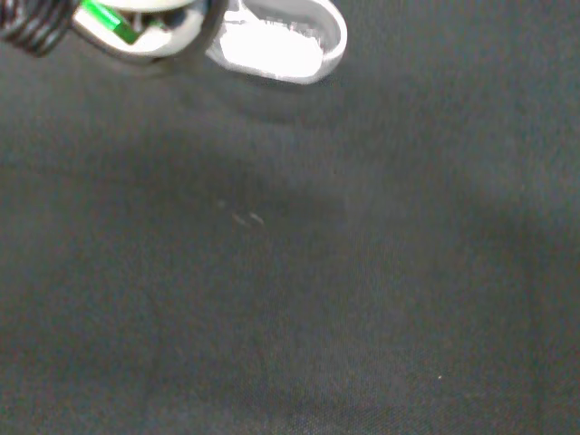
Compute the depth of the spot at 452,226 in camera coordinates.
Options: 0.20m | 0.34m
0.20m
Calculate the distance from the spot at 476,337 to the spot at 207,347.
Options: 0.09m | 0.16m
0.09m
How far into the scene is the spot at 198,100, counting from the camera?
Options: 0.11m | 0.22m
0.22m
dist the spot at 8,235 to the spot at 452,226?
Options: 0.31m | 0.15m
0.15m
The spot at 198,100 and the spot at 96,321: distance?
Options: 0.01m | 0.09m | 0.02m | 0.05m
0.09m
